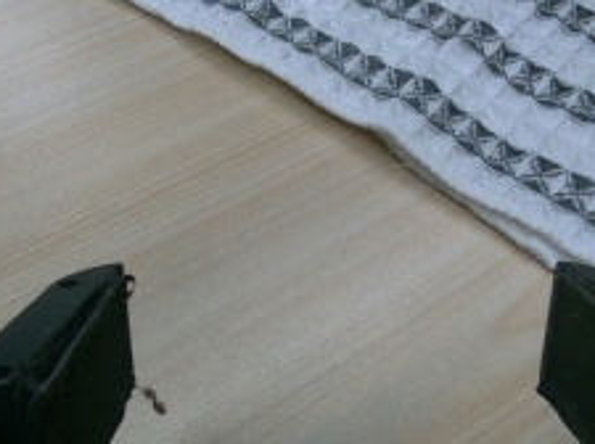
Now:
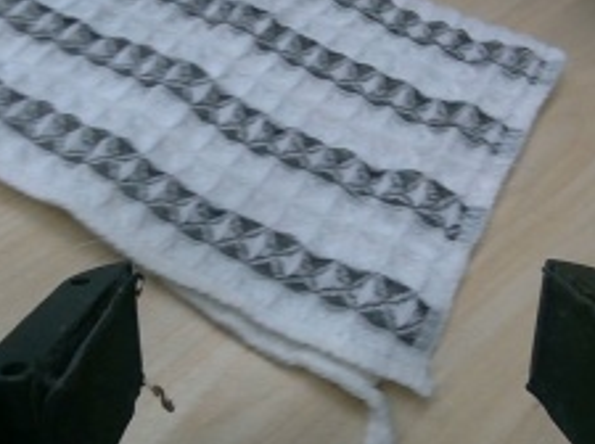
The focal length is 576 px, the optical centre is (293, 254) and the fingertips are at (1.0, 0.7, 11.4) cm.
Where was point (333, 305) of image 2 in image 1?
out of view
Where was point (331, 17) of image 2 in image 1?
out of view
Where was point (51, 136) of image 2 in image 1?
[359, 73]
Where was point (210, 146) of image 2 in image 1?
[502, 96]
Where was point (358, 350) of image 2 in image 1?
out of view
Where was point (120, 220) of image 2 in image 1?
[432, 148]
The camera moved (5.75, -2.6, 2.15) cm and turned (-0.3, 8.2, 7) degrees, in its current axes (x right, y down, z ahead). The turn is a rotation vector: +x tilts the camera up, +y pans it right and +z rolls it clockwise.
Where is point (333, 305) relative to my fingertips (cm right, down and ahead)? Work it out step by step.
Same point in image 1: out of view, so can't triangulate
Estimated depth ≈ 14.0 cm
Right of the camera = (x - centre x) × depth / focal length = (333 - 293) × 14.0 / 576 = 1.0 cm
Down from the camera = (y - centre y) × depth / focal length = (305 - 254) × 14.0 / 576 = 1.2 cm
From the fingertips = (right, down, depth) - fingertips = (1.0, 1.2, 14.0) - (1.0, 0.7, 11.4) = (0.0, 0.5, 2.6) cm
Is that point where the fingertips would close? no
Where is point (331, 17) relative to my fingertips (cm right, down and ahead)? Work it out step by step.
Same point in image 1: out of view, so can't triangulate
Estimated depth ≈ 20.0 cm
Right of the camera = (x - centre x) × depth / focal length = (331 - 293) × 20.0 / 576 = 1.3 cm
Down from the camera = (y - centre y) × depth / focal length = (17 - 254) × 20.0 / 576 = -8.2 cm
From the fingertips = (right, down, depth) - fingertips = (1.3, -8.2, 20.0) - (1.0, 0.7, 11.4) = (0.3, -8.9, 8.6) cm
Is that point where the fingertips would close? no
